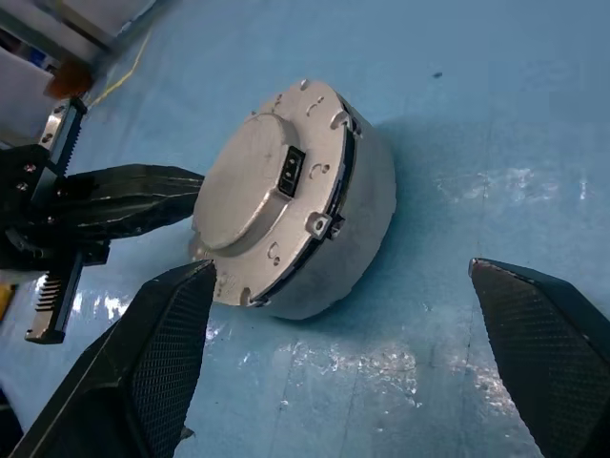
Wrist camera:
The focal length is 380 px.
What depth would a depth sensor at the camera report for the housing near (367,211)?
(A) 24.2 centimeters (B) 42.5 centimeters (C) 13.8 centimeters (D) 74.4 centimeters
C
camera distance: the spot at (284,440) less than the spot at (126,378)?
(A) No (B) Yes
A
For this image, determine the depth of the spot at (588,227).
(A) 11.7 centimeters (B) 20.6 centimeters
A
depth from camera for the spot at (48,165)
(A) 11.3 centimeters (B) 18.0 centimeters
B
